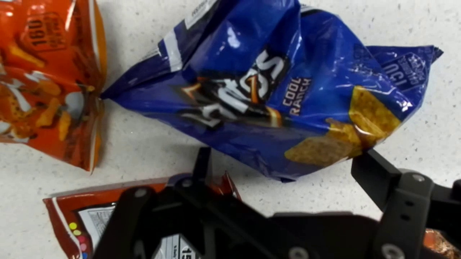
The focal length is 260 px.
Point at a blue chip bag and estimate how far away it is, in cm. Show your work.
Pixel: (261, 78)
Edge pixels: (157, 46), (397, 127)
Size in the image = sqrt((397 - 157)^2 + (127 - 46)^2) = 253 px
True size ≈ 12.4 cm
Distance from the camera = focal length * true size / size in the image = 260 * 12.4 / 253 = 12.7 cm
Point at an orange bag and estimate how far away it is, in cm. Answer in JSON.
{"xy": [52, 39], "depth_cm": 12.6}
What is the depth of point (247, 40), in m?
0.117
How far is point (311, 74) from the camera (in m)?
0.117
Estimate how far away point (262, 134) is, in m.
0.125
